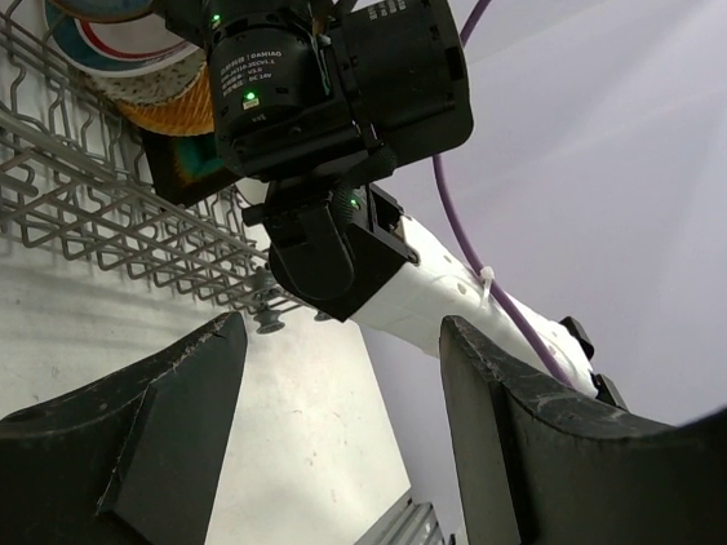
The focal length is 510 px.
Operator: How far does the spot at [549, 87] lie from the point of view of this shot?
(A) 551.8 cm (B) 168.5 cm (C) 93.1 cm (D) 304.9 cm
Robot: (C)
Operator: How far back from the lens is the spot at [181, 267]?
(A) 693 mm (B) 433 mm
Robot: (B)
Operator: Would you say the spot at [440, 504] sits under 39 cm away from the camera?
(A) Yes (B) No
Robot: (B)
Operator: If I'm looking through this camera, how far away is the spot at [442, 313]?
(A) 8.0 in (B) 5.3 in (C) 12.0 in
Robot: (C)
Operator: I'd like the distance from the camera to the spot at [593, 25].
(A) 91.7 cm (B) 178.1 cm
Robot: (A)
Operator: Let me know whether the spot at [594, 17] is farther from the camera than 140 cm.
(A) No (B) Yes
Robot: (A)
